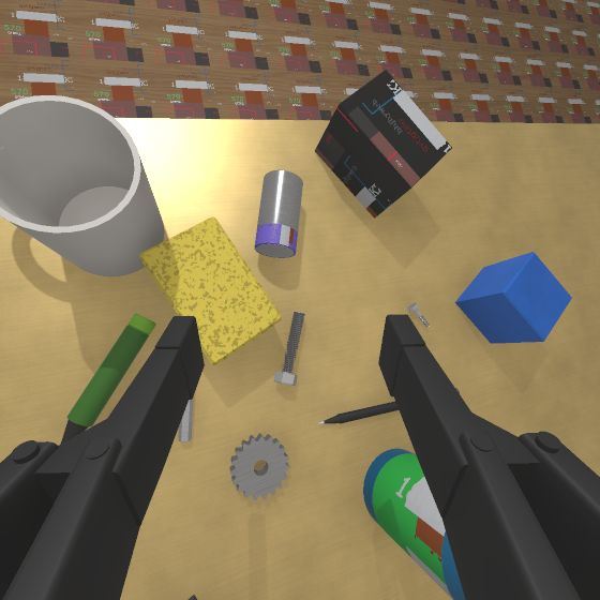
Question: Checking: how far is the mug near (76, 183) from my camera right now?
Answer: 218 millimetres.

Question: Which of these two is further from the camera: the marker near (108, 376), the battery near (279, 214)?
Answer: The battery.

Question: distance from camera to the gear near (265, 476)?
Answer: 226 millimetres.

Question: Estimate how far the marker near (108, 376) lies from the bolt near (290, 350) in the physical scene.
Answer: 124 millimetres.

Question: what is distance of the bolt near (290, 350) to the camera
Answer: 245 millimetres.

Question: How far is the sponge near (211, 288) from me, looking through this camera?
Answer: 211 millimetres.

